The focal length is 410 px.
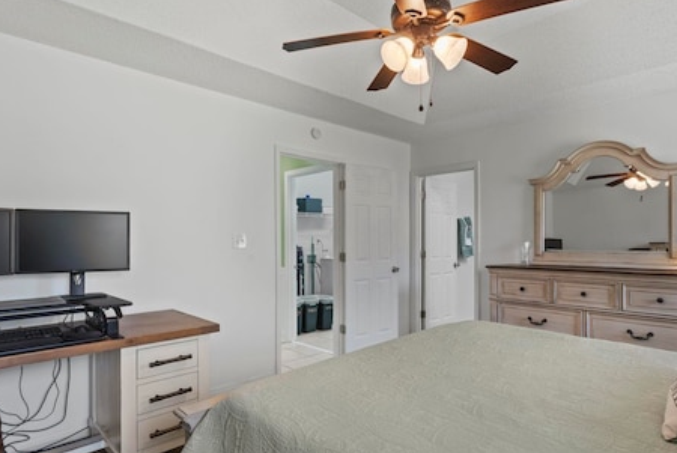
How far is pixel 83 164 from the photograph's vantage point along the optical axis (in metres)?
2.57

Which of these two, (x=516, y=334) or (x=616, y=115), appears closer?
(x=516, y=334)

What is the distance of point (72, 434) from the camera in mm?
2468

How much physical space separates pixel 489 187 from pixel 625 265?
1.34m

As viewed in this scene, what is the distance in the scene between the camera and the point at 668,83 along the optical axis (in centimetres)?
301

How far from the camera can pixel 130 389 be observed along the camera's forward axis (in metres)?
2.11

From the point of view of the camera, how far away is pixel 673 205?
10.1ft

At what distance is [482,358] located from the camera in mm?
1703

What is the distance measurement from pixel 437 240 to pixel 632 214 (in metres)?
2.12

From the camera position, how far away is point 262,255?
11.3 ft

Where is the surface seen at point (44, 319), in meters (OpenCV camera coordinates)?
(-1.73, 0.55, 2.43)

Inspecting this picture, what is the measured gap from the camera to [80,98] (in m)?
2.57

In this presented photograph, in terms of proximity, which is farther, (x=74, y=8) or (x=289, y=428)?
(x=74, y=8)

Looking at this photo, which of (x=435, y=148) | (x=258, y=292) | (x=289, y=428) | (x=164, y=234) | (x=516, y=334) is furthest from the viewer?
(x=435, y=148)

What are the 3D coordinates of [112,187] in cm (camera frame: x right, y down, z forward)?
(-145, -25, 267)

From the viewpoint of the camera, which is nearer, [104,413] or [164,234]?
[104,413]

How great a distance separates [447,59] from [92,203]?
2.23 metres

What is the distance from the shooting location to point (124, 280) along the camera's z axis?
106 inches

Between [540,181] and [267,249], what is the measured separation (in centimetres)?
248

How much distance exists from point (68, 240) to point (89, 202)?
374 mm

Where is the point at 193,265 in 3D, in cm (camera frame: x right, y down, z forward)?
(-106, 29, 302)

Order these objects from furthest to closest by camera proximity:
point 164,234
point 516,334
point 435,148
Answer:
point 435,148 > point 164,234 > point 516,334

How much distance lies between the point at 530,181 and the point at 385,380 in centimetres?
294
